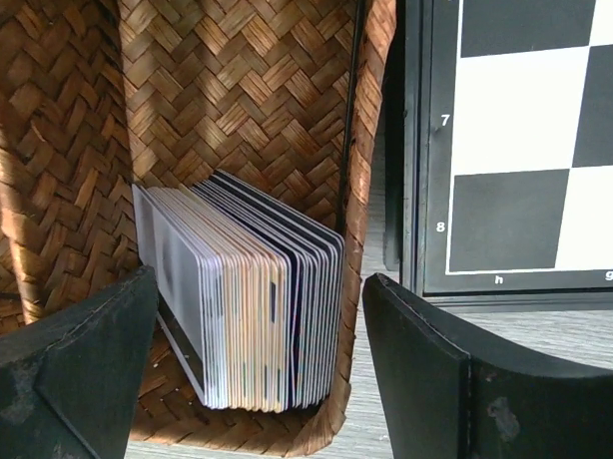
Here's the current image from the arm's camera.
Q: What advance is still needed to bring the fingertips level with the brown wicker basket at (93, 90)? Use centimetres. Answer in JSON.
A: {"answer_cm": 4.7}
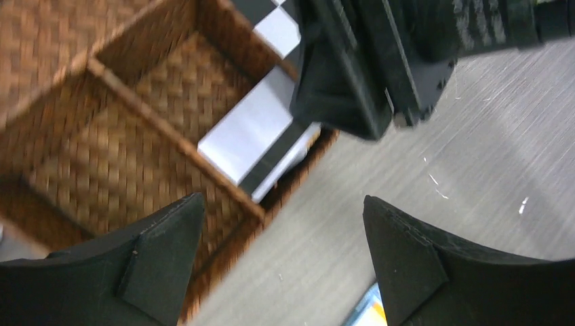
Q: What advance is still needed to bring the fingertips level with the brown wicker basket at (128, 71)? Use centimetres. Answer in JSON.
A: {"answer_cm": 12.1}
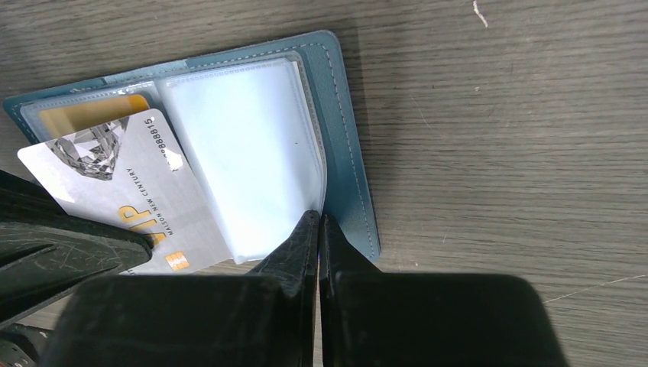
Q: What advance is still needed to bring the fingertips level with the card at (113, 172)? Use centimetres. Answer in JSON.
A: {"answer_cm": 0.8}
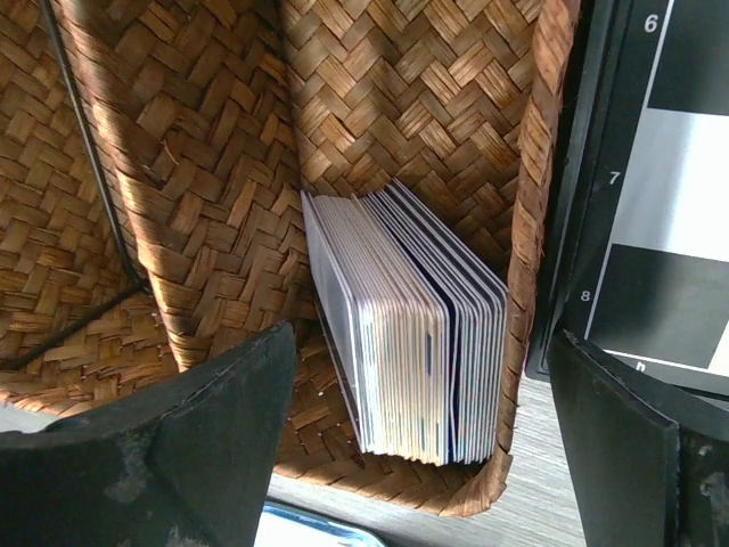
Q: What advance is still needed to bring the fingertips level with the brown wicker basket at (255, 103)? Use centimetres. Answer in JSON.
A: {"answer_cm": 6.1}
